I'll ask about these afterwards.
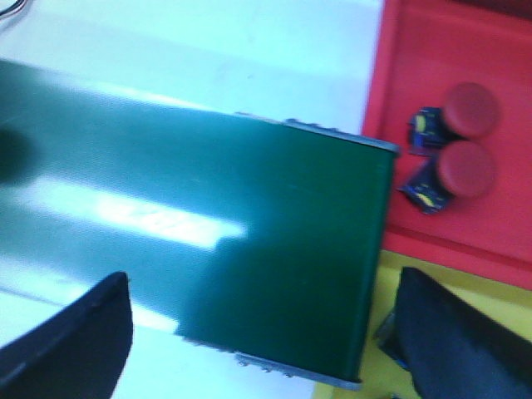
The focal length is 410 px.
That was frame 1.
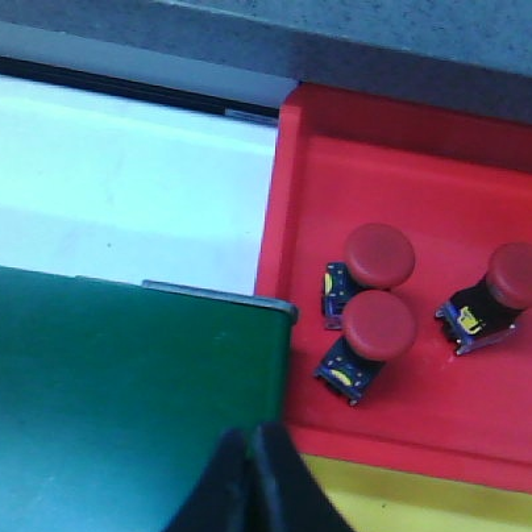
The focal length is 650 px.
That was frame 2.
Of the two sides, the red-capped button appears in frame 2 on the right.
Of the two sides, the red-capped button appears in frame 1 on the right.
